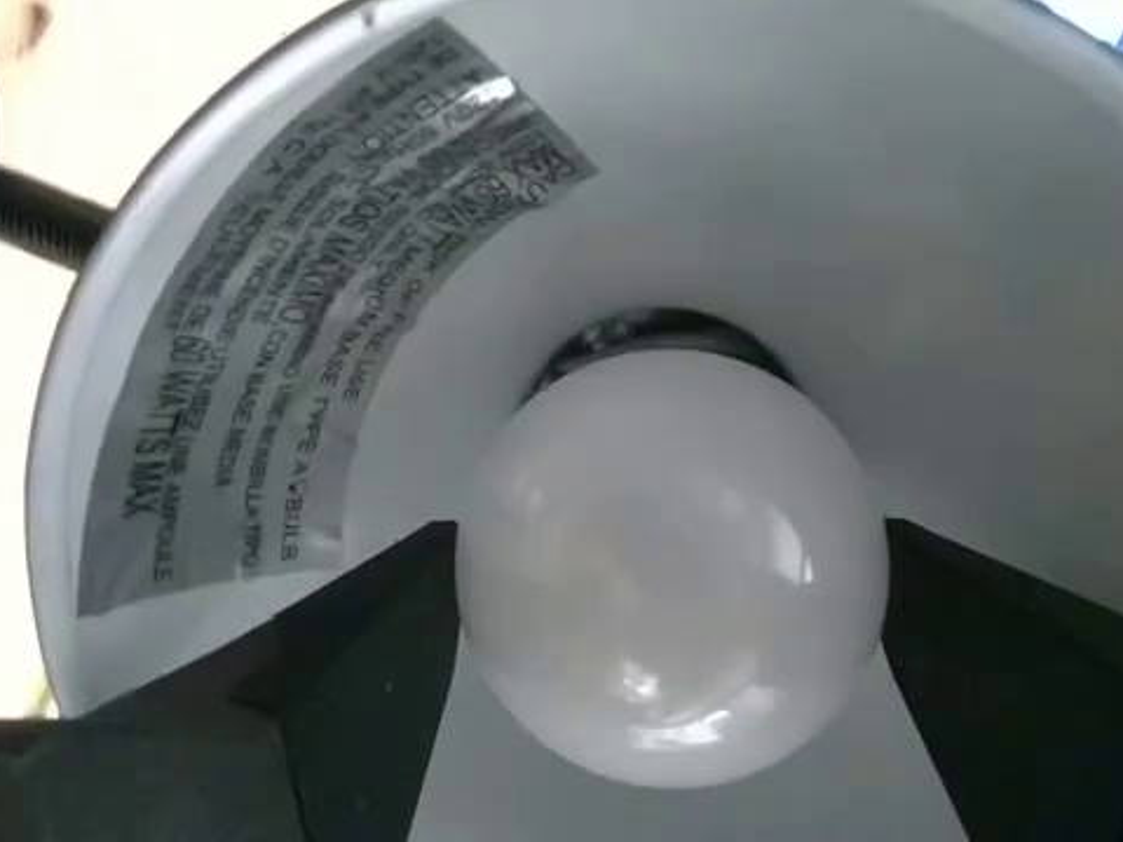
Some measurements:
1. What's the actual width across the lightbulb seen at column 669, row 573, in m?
0.053 m
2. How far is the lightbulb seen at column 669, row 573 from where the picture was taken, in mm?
89 mm
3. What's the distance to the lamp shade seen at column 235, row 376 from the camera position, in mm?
88 mm
